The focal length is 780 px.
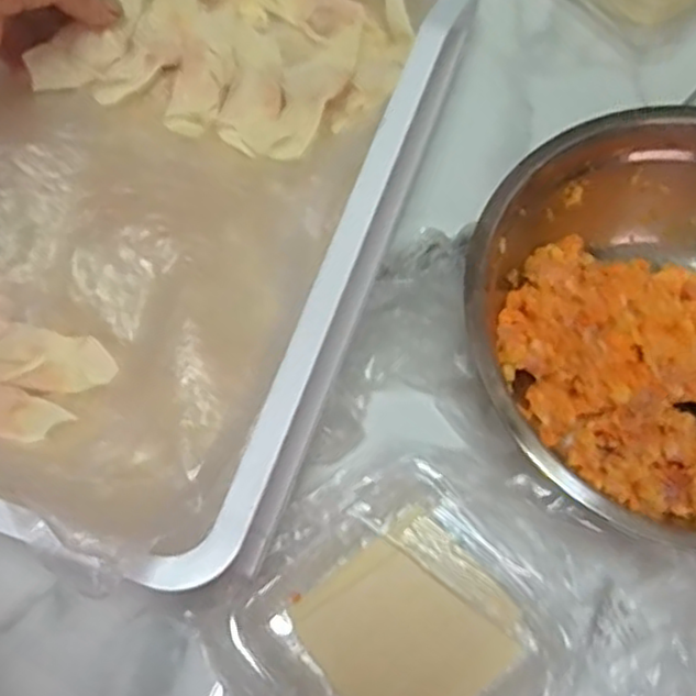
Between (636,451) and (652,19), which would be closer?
(636,451)

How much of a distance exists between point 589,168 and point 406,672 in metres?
0.282

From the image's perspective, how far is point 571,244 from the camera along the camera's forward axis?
43.3cm

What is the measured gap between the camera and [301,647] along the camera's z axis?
1.215 feet

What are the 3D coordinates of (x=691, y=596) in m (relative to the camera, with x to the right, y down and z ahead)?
(0.174, 0.126, 0.381)

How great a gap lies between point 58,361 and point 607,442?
0.284 m

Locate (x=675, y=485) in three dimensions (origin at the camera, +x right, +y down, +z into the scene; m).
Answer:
(0.167, 0.071, 0.391)

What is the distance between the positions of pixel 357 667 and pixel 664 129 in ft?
1.052

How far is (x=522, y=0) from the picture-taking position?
20.20 inches

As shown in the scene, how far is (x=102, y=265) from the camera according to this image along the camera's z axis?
37.9cm

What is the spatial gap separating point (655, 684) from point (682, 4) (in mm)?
389

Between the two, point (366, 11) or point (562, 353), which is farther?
point (366, 11)

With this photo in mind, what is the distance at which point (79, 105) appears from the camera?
43.5cm

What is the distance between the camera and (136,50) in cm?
45.0

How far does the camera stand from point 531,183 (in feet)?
1.374

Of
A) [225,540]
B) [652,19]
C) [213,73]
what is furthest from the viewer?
[652,19]

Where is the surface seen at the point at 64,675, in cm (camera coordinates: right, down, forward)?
(-14.1, 16.2, 36.6)

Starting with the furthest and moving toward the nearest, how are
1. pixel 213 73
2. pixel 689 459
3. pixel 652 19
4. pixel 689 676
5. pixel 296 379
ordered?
pixel 652 19 → pixel 213 73 → pixel 689 459 → pixel 689 676 → pixel 296 379

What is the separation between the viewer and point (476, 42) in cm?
49.6

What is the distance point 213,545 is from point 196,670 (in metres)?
0.124

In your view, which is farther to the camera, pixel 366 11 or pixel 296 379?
pixel 366 11

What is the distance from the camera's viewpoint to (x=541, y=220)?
1.427 feet

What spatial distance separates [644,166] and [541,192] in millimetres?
68
